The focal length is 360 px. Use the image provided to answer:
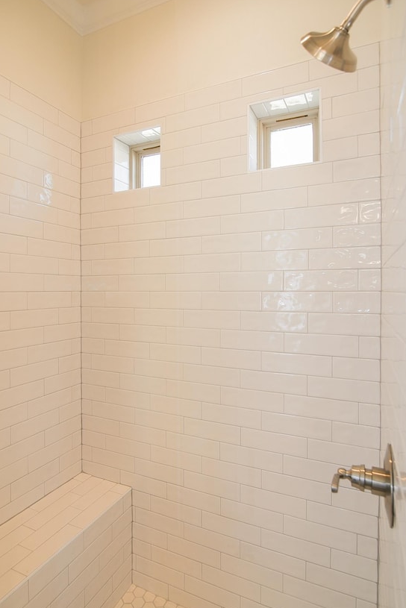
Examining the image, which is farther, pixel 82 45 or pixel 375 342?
pixel 82 45

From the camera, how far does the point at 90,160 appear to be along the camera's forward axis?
205 cm

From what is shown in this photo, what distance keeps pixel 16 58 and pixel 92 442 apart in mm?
2010

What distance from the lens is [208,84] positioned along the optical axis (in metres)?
1.75

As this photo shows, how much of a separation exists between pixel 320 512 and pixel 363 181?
4.50 feet

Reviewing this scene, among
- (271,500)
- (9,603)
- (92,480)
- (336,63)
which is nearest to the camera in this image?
(336,63)

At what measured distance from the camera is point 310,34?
996 millimetres

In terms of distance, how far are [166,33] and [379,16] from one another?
1.00 meters

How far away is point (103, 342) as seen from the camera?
6.56 feet

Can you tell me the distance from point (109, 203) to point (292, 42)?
1.14 metres

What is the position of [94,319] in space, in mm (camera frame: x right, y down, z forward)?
(-624, 92, 2032)

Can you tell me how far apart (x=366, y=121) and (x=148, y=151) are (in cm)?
117

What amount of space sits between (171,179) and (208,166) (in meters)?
0.21

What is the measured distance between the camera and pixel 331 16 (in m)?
1.53

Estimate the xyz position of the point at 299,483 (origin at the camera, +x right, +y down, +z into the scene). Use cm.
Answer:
(42, 78, 154)

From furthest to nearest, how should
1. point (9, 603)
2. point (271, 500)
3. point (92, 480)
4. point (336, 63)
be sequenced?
1. point (92, 480)
2. point (271, 500)
3. point (9, 603)
4. point (336, 63)

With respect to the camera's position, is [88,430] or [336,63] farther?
[88,430]

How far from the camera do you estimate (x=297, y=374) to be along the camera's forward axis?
156cm

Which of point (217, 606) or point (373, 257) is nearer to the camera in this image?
point (373, 257)

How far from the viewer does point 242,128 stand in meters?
1.67

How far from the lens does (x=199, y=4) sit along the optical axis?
178 centimetres

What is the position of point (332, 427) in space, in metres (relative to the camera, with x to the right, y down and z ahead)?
(0.54, 0.51, 1.49)

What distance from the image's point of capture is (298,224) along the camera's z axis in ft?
5.11
